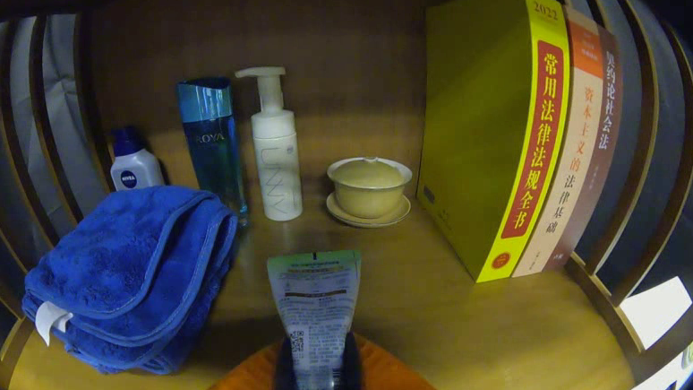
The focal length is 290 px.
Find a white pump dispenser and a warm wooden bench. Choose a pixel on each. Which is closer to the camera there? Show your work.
White pump dispenser: pixel (276, 152), depth ≈ 28.3 cm
Warm wooden bench: pixel (500, 330), depth ≈ 18.2 cm
Compare the depths: 18.2 < 28.3
Answer: warm wooden bench
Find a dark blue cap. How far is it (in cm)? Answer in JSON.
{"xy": [125, 142], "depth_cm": 27.5}
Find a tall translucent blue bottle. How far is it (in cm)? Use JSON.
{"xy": [211, 144], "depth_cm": 26.0}
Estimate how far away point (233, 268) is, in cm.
26.4
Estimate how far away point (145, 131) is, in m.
0.299
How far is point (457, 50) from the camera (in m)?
0.191
